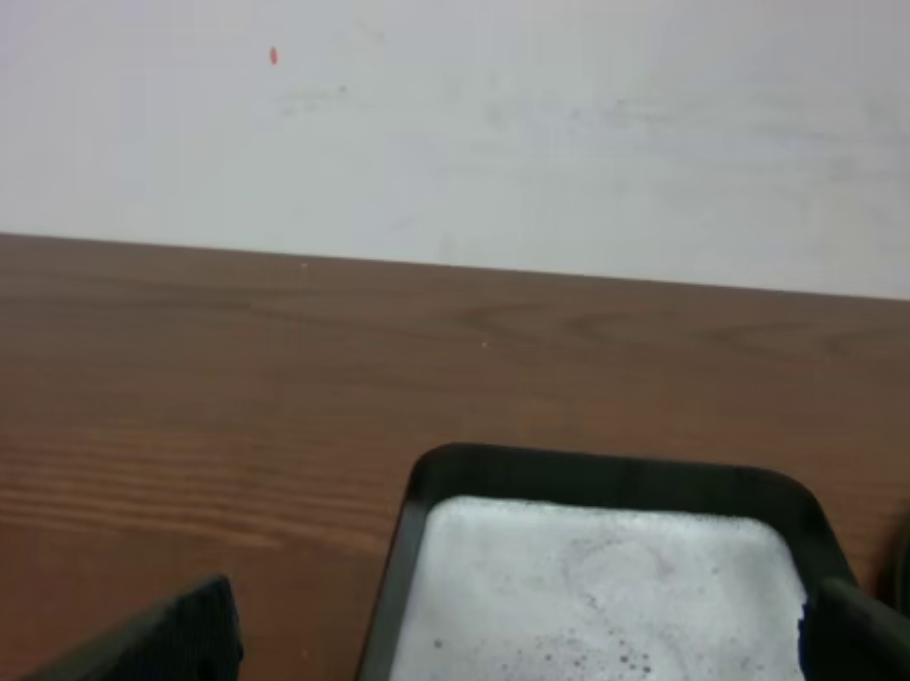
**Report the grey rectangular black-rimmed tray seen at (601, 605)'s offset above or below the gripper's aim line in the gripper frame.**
137 mm down

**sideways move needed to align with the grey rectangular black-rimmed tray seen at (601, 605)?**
33 mm to the right

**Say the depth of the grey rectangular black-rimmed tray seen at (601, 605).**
280 mm

